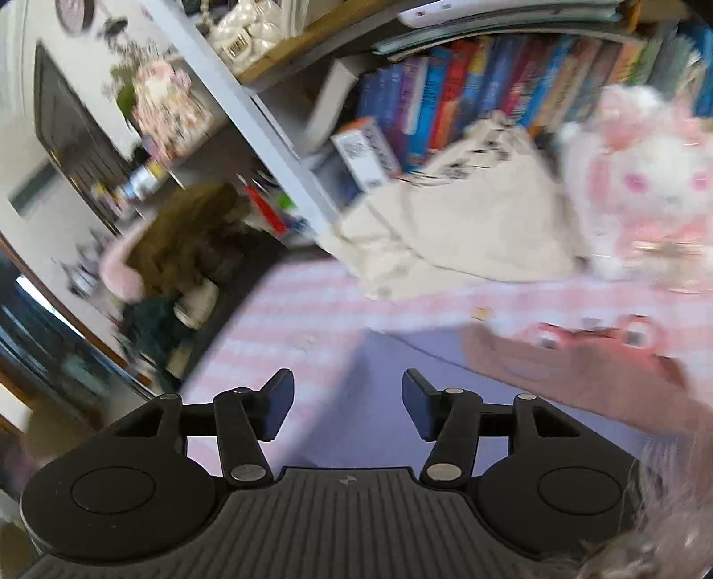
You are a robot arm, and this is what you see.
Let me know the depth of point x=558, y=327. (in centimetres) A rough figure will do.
25 cm
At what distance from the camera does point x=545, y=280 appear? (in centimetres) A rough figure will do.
29 cm
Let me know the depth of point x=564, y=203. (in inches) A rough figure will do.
10 in
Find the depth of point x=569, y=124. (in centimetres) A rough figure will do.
20 cm
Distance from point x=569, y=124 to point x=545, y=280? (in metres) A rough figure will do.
0.15 m
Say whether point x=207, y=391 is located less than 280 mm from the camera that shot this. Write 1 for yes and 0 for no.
0
